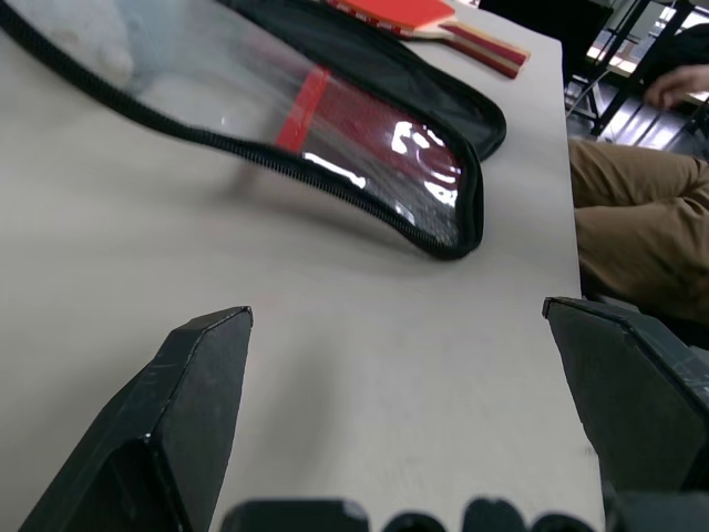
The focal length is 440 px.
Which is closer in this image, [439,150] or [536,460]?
[536,460]

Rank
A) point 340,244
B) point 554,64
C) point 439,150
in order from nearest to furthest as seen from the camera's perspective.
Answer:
point 340,244 → point 439,150 → point 554,64

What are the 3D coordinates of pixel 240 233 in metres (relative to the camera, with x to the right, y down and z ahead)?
(-0.048, -0.015, 0.182)

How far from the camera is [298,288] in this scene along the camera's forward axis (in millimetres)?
173

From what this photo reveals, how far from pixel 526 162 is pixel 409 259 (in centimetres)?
15.8

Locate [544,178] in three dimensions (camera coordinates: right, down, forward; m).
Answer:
(0.128, -0.062, 0.298)

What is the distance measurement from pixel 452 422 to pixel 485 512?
106 millimetres

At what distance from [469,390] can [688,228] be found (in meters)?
0.742

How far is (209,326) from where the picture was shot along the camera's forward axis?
0.266ft

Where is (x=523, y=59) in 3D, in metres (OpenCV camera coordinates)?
(0.170, -0.215, 0.443)

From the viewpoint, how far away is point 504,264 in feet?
0.728

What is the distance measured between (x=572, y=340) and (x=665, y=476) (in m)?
0.031

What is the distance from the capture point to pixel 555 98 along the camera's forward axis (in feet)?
1.412

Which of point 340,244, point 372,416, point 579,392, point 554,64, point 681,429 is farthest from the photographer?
point 554,64

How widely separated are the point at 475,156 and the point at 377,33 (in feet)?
0.660

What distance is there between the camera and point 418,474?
0.459 feet

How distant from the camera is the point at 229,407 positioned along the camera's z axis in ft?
0.276

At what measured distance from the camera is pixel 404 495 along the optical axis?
5.31 inches

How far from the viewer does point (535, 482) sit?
0.150 metres

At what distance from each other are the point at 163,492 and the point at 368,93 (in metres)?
0.283

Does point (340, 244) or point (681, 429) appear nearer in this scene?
point (681, 429)

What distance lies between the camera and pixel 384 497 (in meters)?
0.133

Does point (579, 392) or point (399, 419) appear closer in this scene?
point (579, 392)
